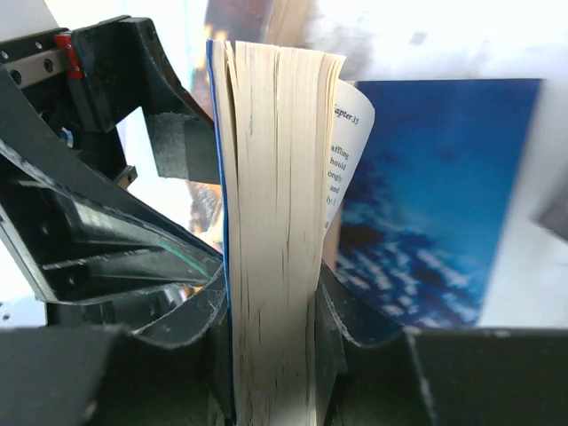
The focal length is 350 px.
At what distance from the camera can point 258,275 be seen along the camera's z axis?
0.10m

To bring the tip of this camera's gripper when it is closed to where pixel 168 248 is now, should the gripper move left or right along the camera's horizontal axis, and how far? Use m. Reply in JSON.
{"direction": "left", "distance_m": 0.048}

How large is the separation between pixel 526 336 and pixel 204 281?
0.14 meters

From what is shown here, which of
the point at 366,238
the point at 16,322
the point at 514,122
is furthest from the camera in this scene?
the point at 16,322

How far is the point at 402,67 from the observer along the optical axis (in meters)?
0.16

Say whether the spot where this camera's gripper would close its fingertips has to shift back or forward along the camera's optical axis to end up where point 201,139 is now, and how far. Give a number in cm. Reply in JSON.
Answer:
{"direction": "forward", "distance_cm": 7.5}

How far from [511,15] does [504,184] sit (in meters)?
0.06

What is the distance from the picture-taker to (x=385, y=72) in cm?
16.4

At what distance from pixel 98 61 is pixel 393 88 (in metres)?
0.15

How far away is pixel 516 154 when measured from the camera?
121 millimetres

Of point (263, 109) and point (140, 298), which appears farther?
point (140, 298)

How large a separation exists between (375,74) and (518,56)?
6.3cm

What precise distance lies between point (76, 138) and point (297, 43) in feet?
0.45

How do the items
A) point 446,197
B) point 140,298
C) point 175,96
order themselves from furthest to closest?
point 140,298
point 175,96
point 446,197

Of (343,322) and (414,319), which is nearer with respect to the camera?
(343,322)

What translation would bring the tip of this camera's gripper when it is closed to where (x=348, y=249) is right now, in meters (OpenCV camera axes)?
(0.038, -0.001, 0.043)

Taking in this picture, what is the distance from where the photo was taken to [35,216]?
5.43 inches

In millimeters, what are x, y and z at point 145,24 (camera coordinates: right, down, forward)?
(-77, -108, 195)

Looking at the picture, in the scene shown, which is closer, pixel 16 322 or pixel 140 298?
pixel 16 322

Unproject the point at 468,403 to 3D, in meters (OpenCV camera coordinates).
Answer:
(0.016, 0.016, 0.030)

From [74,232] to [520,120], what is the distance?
0.18m

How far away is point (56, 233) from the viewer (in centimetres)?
14.8

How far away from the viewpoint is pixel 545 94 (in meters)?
0.11

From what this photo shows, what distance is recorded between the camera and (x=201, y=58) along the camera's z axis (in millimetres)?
330

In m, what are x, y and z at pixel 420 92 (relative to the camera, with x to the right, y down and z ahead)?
(0.060, -0.053, 0.150)

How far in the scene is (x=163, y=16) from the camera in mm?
407

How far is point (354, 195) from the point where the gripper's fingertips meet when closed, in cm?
6.3
